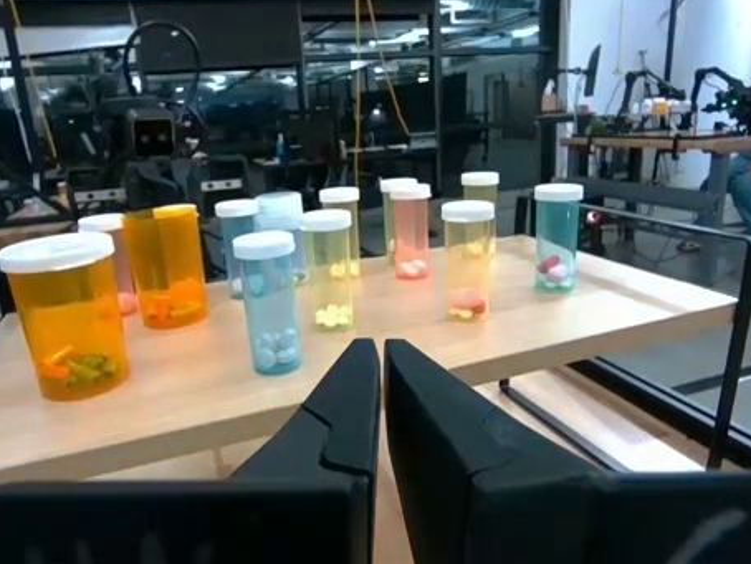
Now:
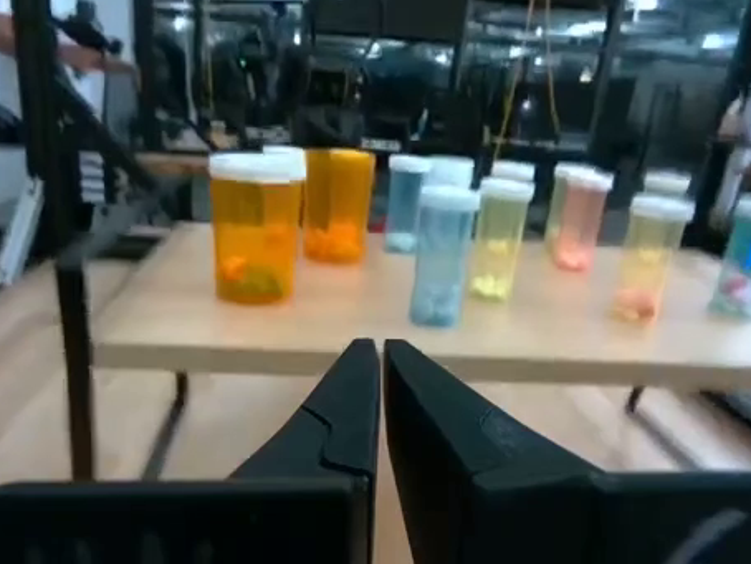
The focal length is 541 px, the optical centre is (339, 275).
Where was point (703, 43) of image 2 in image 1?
[514, 34]
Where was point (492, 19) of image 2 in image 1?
[326, 37]
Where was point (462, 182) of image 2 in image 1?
[294, 215]
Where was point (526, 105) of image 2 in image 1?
[376, 111]
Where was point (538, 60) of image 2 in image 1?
[377, 69]
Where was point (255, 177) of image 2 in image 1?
[51, 265]
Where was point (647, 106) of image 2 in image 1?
[481, 96]
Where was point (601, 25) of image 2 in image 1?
[424, 30]
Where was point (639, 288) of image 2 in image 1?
[467, 287]
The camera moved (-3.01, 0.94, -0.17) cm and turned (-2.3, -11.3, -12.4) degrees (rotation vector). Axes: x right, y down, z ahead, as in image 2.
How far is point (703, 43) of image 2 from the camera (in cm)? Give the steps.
Match in image 1: (514, 34)
Lens distortion: small
Without the rotation = (514, 34) rotated by (2.3, 11.3, 12.4) degrees = (704, 43)
Disparity in x = 704 − 703 = 1 px, too small to triangulate
Depth ≈ 434.8 cm
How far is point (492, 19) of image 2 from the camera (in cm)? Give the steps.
Match in image 1: (326, 37)
Lens distortion: small
Without the rotation = (326, 37) rotated by (2.3, 11.3, 12.4) degrees = (490, 19)
Disparity in x = 490 − 492 = -2 px, too small to triangulate
Depth ≈ 445.4 cm
